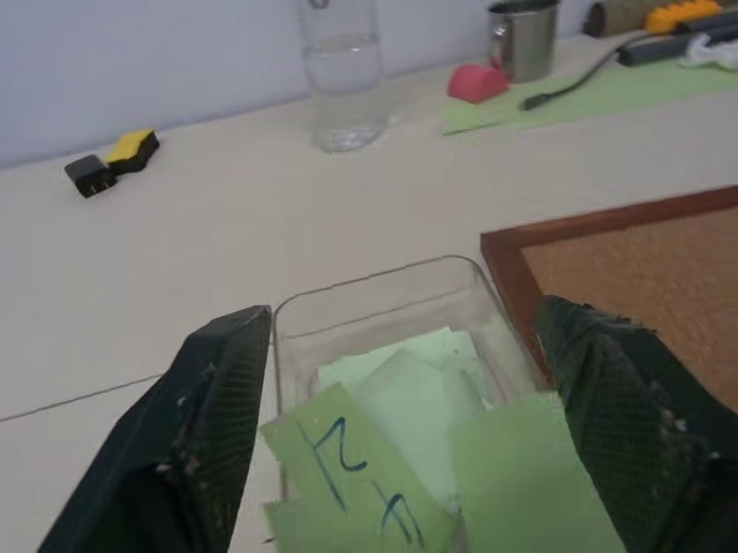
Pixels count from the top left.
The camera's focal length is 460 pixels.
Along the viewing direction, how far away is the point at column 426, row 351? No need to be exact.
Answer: approx. 9 in
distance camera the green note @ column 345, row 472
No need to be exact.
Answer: approx. 7 in
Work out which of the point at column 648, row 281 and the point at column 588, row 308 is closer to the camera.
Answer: the point at column 588, row 308
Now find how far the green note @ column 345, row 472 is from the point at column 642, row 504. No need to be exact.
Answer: approx. 5 in
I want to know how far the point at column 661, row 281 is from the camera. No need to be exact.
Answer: approx. 10 in
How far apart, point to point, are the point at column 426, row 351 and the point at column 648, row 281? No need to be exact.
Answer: approx. 5 in
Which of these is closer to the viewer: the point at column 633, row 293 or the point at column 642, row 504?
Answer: the point at column 642, row 504
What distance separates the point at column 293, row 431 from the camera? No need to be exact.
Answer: approx. 7 in
